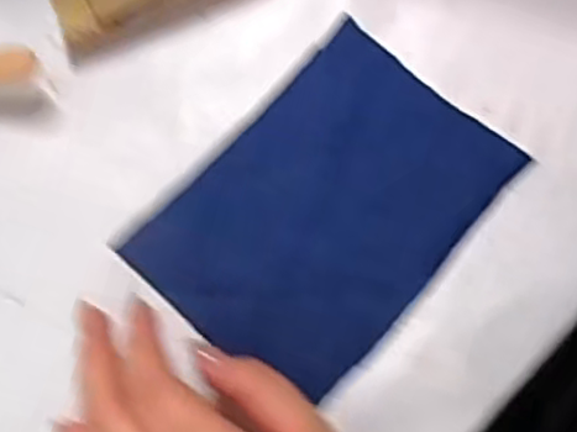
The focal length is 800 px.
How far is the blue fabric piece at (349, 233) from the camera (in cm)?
40.4
